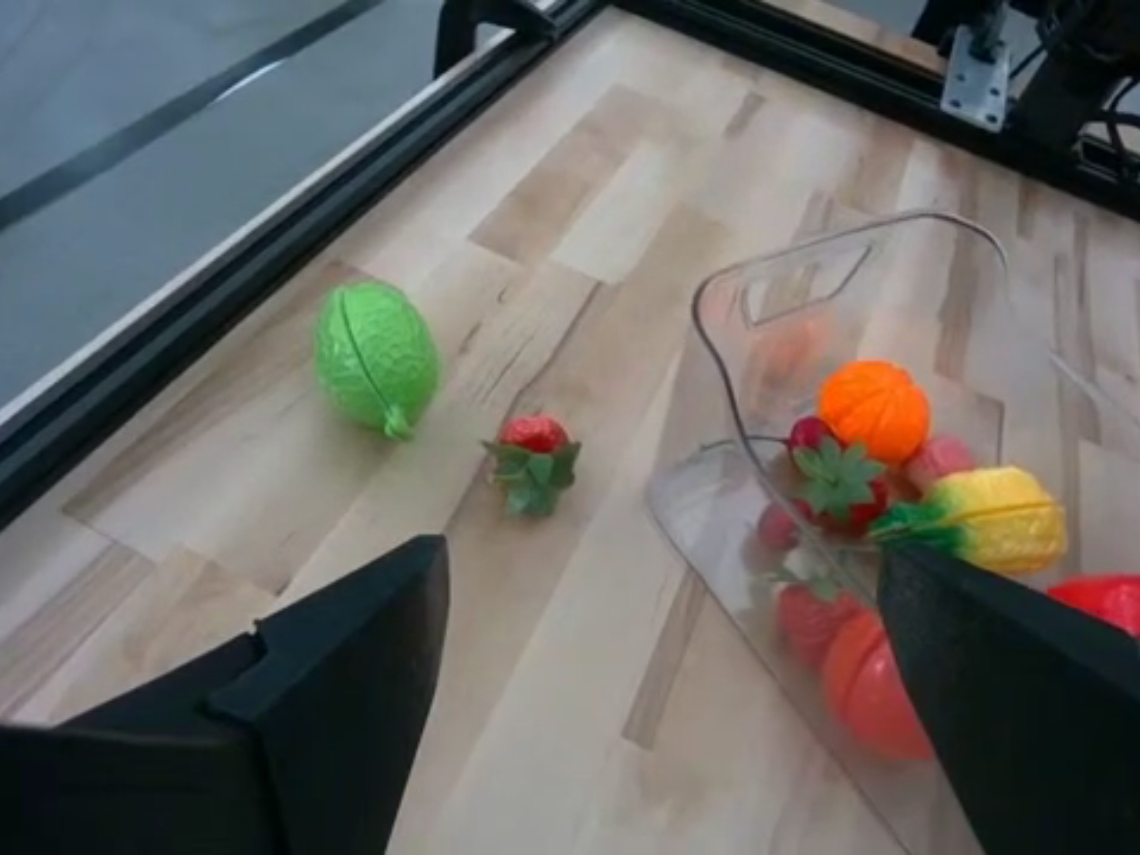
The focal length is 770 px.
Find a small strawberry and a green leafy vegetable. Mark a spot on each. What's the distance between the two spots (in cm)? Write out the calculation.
Small strawberry: pixel (533, 464), depth: about 30.6 cm
Green leafy vegetable: pixel (376, 357), depth: about 30.1 cm
Difference across the image: about 7.4 cm
Depth difference = 30.6 - 30.1 = 0.5 cm
Distance = sqrt(difference across the image^2 + depth difference^2) = sqrt(7.4^2 + 0.5^2) = 7.4 cm
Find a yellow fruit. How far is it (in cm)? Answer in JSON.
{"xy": [991, 516], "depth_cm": 31.3}
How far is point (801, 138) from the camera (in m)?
0.563
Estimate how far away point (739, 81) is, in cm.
59.8
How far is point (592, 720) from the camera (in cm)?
27.4
